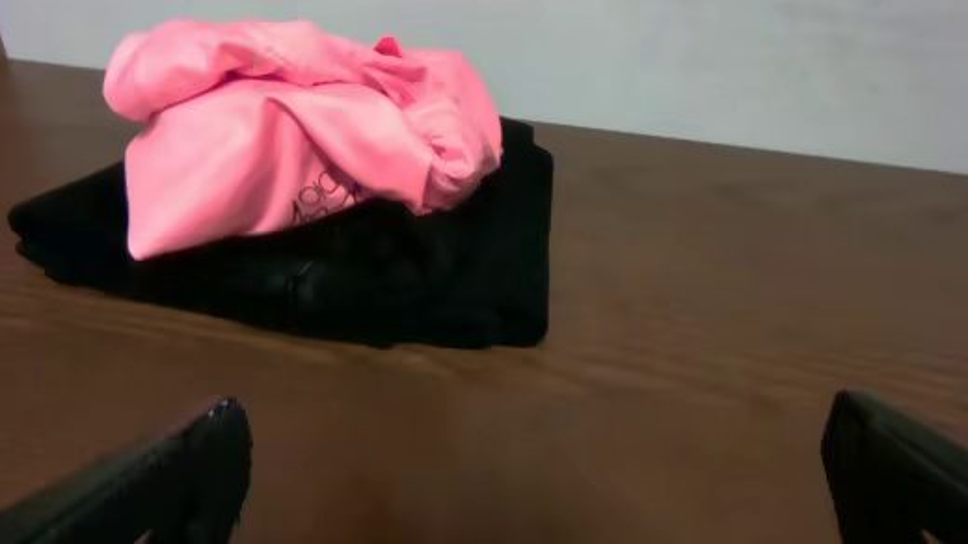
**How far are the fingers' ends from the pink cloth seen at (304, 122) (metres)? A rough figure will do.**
About 0.22 metres

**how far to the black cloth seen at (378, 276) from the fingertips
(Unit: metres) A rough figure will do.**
About 0.24 metres

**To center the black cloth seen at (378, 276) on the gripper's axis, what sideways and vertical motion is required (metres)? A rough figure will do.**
0.08 metres left, 0.10 metres down

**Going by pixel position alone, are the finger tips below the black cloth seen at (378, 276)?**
Yes

